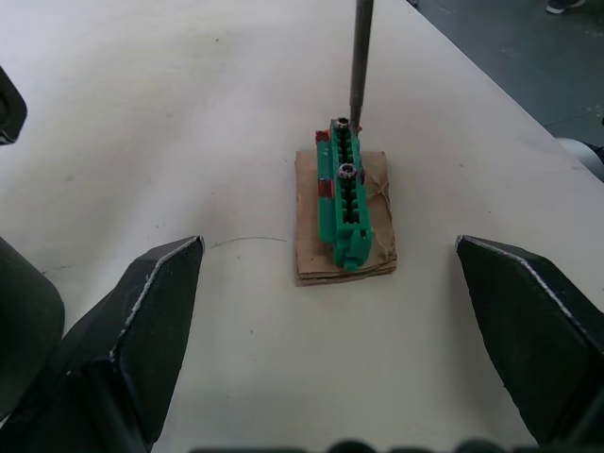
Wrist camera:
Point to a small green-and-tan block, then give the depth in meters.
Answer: (344, 203), 0.100 meters
